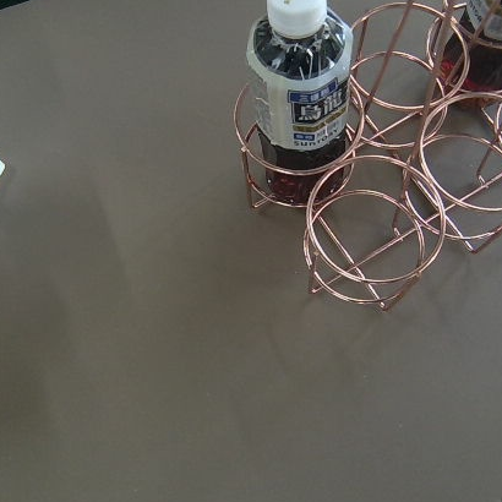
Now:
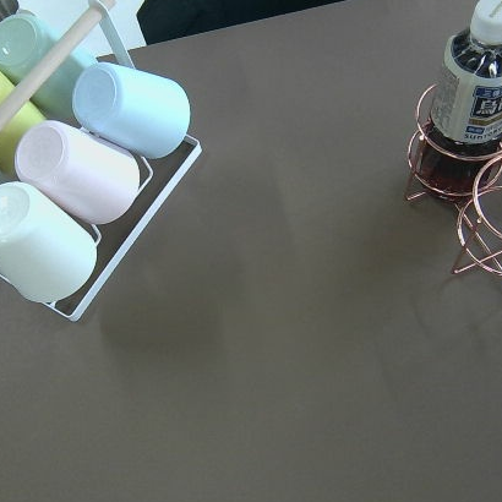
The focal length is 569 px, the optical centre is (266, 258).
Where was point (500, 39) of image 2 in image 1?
[306, 31]
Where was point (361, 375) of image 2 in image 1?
[214, 429]
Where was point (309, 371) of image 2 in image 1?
[153, 432]
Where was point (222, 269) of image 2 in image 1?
[41, 317]
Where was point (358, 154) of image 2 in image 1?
[195, 154]
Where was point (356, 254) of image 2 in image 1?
[200, 280]
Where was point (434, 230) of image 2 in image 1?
[288, 241]
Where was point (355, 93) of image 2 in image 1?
[188, 76]
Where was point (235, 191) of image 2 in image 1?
[51, 215]
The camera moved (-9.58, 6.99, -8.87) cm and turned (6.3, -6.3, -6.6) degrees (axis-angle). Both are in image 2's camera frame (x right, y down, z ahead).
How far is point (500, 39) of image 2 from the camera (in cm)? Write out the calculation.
Match in image 1: (306, 31)
Lens distortion: small
Corrected for the turn = (306, 31) rotated by (-6.3, 6.3, 6.6) degrees = (389, 107)
Parallax in x = 389 - 500 = -111 px
Pixels from centre = 389 - 266 = 123 px
Depth = (focal length · move right - pixels from centre · move ahead) / parallax = (569 · (-9.58) - 123 · (-8.87)) / (-111) = (-5451.02 - (-1091.01)) / (-111) = -4360.01 / (-111) = 39.3 cm
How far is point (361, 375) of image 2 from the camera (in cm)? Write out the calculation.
Match in image 1: (214, 429)
Lens distortion: small
Corrected for the turn = (214, 429) rotated by (-6.3, 6.3, 6.6) degrees = (252, 495)
Parallax in y = 495 - 375 = 120 px
Pixels from centre = 495 - 258 = 237 px
Depth = (focal length · move down - pixels from centre · move ahead) / parallax = (569 · 6.99 - 237 · (-8.87)) / 120 = (3977.31 - (-2102.19)) / 120 = 6079.5 / 120 = 50.7 cm
